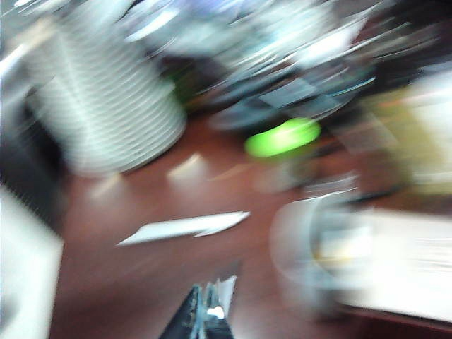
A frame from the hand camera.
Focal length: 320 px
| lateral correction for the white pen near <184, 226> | Left |
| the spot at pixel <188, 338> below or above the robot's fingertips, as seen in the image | Below |
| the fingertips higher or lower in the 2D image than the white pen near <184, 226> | Lower |
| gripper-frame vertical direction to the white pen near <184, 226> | Down |
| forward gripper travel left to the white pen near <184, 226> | 27 cm |
